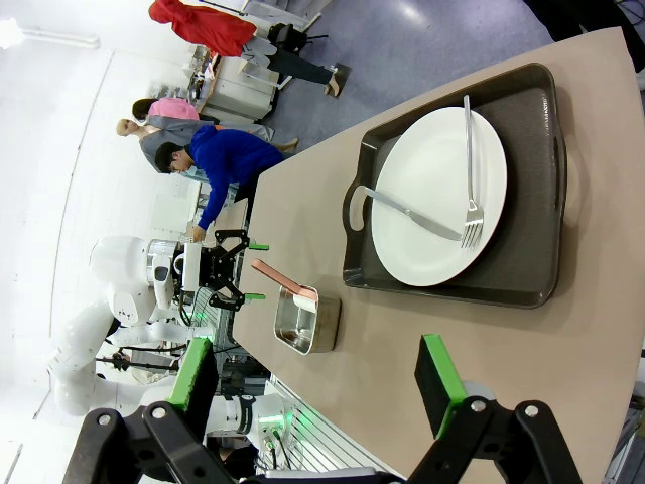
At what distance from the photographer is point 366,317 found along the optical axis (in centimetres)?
60.7

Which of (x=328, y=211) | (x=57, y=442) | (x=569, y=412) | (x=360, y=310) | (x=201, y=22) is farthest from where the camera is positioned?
(x=57, y=442)

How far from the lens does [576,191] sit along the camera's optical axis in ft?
1.053

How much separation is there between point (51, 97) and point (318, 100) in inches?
149.16

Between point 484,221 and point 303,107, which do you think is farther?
point 303,107

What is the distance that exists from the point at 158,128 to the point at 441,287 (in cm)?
303.8

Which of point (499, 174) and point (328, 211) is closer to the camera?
point (499, 174)

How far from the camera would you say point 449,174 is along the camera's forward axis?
0.481 m

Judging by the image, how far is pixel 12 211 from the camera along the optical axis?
343.7 cm

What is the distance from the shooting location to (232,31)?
7.666 feet

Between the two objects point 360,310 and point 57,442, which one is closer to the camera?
point 360,310

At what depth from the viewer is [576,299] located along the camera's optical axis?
0.305 metres

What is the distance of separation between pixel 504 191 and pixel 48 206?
4.997m

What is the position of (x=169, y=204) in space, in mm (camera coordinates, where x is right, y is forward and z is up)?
(-2016, 4502, 583)

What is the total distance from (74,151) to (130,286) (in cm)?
458.2

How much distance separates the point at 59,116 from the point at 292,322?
4.969 meters

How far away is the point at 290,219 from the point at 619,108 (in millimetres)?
799

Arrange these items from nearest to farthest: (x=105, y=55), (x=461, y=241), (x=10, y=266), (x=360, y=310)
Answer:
(x=461, y=241), (x=360, y=310), (x=10, y=266), (x=105, y=55)

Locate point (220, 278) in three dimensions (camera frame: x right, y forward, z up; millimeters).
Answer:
(-188, 650, -55)

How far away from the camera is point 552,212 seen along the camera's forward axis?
340mm

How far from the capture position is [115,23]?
12.468 feet

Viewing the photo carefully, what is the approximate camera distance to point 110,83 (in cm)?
413.9

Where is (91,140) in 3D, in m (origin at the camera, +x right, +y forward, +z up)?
(-3.069, 4.014, 1.427)
